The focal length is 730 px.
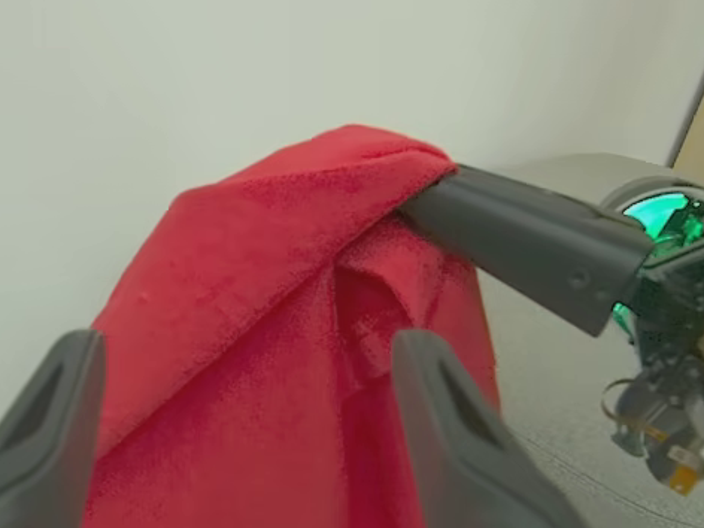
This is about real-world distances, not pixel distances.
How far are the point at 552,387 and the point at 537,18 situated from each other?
2.460 feet

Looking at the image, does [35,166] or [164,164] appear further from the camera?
[164,164]

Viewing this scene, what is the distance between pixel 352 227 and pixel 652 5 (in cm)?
141.1

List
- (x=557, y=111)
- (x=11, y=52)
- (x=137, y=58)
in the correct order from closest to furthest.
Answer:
(x=11, y=52), (x=137, y=58), (x=557, y=111)

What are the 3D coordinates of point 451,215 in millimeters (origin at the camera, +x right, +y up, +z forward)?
(25, 12, 192)

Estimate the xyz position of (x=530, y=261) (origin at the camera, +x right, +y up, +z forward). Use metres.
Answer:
(0.044, 0.001, 0.189)

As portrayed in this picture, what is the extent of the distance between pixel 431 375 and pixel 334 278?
0.094 m

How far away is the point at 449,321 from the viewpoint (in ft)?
0.661

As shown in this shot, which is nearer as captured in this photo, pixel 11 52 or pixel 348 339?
pixel 348 339

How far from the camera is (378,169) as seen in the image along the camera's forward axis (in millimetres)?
183

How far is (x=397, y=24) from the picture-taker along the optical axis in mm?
867

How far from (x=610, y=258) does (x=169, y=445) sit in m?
0.118

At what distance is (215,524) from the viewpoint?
0.628 ft

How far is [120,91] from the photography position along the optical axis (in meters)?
0.624

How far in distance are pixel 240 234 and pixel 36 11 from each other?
0.461 metres

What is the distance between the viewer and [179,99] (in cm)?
67.6

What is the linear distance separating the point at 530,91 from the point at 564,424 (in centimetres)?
79.8

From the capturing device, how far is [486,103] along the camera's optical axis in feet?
3.621

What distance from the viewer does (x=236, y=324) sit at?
177 millimetres

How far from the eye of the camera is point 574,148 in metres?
1.419

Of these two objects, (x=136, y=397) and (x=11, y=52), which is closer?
(x=136, y=397)

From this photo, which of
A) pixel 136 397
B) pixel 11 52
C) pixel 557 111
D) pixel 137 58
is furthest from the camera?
pixel 557 111

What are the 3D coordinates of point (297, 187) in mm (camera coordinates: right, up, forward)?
(-13, 19, 179)
